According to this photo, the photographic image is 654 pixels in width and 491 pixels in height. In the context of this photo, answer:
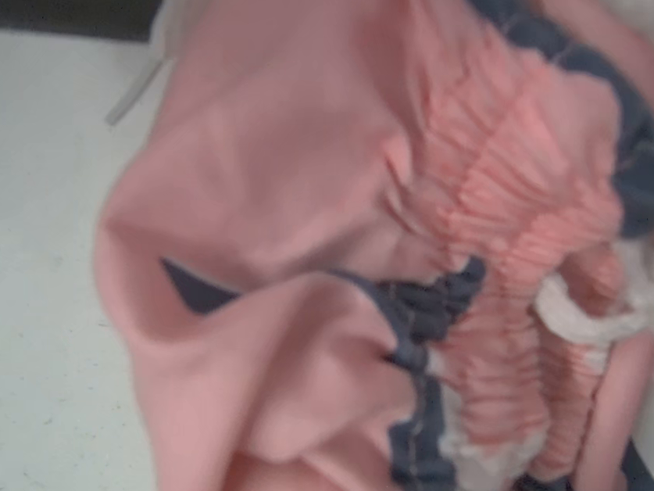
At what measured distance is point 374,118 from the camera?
0.070 m

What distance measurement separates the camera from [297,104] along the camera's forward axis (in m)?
0.068

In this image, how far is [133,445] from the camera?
0.149 m

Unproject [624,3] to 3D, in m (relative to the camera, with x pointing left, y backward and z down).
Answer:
(-0.048, -0.090, -0.036)

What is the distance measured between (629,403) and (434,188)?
2.17 inches

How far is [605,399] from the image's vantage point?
9.4cm

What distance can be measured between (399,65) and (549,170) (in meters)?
0.025

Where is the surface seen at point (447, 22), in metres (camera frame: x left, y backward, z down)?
(-0.016, -0.071, -0.027)

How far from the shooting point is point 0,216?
0.178 m

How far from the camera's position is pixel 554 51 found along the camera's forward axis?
0.073m

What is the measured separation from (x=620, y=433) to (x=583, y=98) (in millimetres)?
58

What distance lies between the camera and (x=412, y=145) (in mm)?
73

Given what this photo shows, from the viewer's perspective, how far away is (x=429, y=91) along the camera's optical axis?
0.073m
